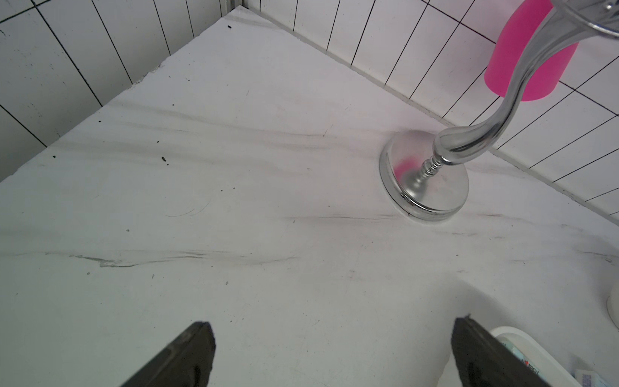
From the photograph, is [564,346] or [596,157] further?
[596,157]

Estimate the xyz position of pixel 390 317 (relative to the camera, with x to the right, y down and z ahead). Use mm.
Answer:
(98, 137, 298)

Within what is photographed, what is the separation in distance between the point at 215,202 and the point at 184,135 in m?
0.10

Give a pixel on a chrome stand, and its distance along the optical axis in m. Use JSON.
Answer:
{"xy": [425, 183], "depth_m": 0.367}

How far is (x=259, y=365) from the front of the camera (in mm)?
255

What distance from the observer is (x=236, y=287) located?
0.28 metres

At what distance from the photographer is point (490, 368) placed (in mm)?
69

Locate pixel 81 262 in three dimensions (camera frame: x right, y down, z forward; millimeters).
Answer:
(-221, 62, 262)

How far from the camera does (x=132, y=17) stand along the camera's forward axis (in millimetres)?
349

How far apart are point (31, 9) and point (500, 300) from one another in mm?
620

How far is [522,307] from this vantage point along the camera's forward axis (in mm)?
337

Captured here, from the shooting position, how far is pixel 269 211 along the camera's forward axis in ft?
1.06

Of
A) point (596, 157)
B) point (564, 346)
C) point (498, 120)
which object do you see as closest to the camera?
point (498, 120)

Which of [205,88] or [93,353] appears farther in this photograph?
[205,88]

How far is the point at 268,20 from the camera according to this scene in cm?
50.5

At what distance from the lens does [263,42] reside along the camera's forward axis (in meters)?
0.45

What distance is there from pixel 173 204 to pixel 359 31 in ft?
1.31

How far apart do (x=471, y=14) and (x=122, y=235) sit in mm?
527
